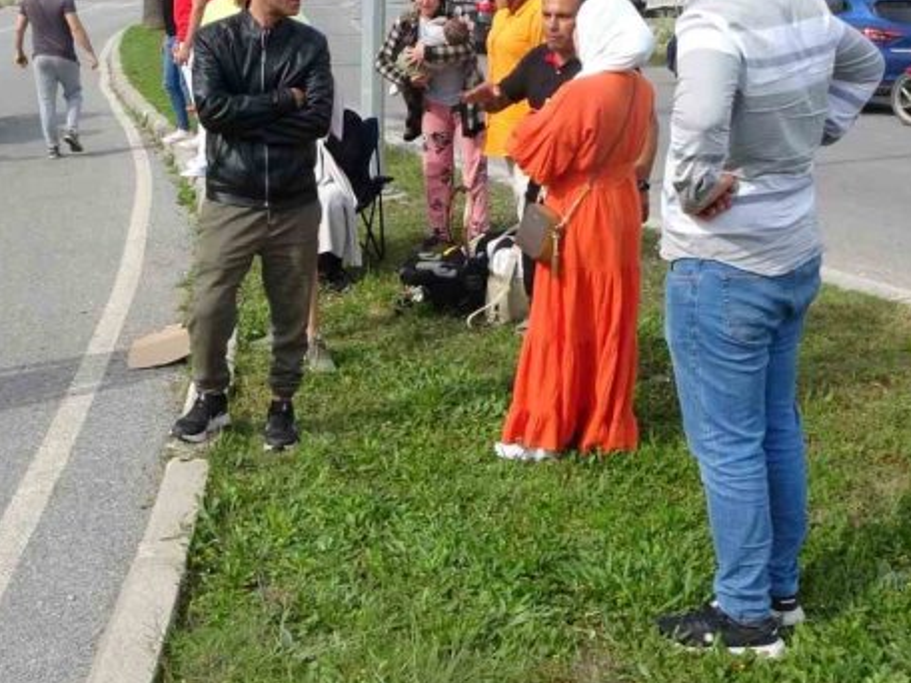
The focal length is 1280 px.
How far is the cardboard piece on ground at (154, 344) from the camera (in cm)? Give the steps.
Edge pixels: (127, 356), (190, 339)
Physical span ≈ 31.3 cm
Apparent span = √((190 − 127)² + (356 − 339)²) = 65 px
Distance = focal length × physical span / apparent span = 1280 × 31.3 / 65 = 616.4 cm
